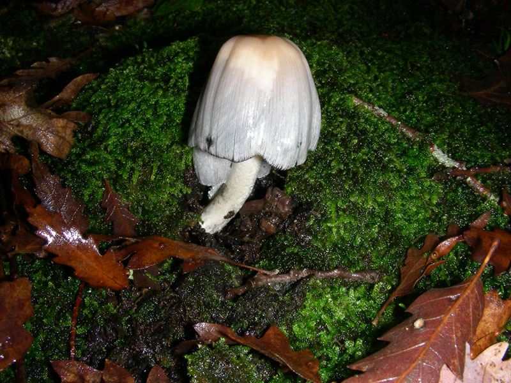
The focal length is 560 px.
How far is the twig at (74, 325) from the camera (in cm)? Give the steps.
Endpoints: (80, 283), (70, 359)
Actual size ≈ 3.5 cm
Size in the image = √((80 - 70)² + (359 - 283)²) = 77 px
Distance from the camera = focal length × actual size / size in the image = 560 × 3.5 / 77 = 25.5 cm
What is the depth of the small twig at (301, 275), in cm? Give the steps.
Endpoints: (228, 288), (380, 272)
Actual size ≈ 7.4 cm
Size in the image = √((380 - 228)² + (288 - 272)²) = 153 px
Distance from the camera = focal length × actual size / size in the image = 560 × 7.4 / 153 = 27.1 cm
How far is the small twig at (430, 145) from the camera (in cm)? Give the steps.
Endpoints: (353, 96), (494, 199)
Actual size ≈ 10.6 cm
Size in the image = √((494 - 353)² + (199 - 96)²) = 175 px
Distance from the camera = focal length × actual size / size in the image = 560 × 10.6 / 175 = 33.9 cm
